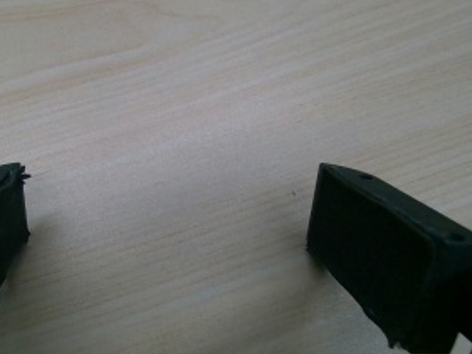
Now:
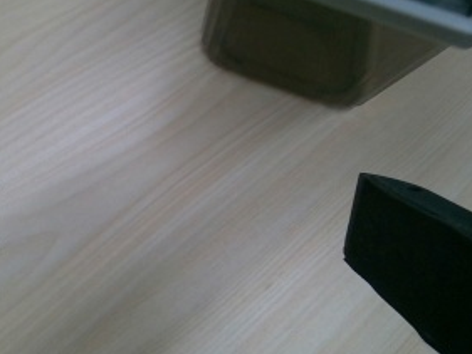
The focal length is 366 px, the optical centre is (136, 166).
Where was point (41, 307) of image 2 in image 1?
[401, 21]
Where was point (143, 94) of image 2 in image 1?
out of view
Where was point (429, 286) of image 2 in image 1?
on the gripper
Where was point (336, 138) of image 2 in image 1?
out of view
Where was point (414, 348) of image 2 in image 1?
out of view
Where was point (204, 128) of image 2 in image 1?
out of view
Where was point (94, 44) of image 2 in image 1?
out of view
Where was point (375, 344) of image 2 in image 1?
out of view
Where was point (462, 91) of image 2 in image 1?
out of view
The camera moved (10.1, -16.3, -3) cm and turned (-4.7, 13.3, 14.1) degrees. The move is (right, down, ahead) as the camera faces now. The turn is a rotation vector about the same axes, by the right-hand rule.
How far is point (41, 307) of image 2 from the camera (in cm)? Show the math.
Match in image 1: (401, 21)
Lens distortion: small
Corrected for the turn = (401, 21) rotated by (4.7, -13.3, -14.1) degrees = (255, -42)
Shift in y = -42 − 307 = -349 px
Pixels from centre = -42 − 166 = -208 px
Depth = (focal length × move down − pixels from centre × move ahead) ÷ shift = (366 × (-16.3) − (-208) × (-3)) ÷ (-349) = (-5965.8 − 624) ÷ (-349) = -6589.8 ÷ (-349) = 18.9 cm
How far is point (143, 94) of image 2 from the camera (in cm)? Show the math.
Match in image 1: out of view, so can't triangulate
Depth ≈ 24.7 cm
